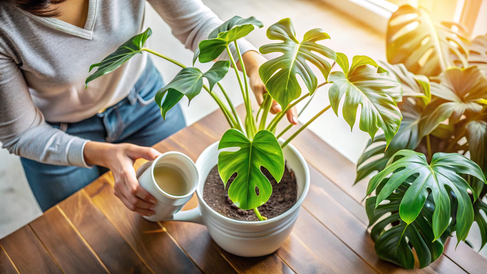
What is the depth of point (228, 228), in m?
0.765
